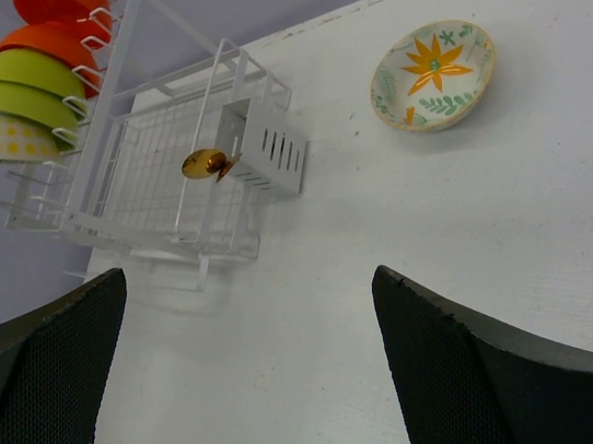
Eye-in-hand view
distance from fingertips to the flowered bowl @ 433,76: 41.2 centimetres
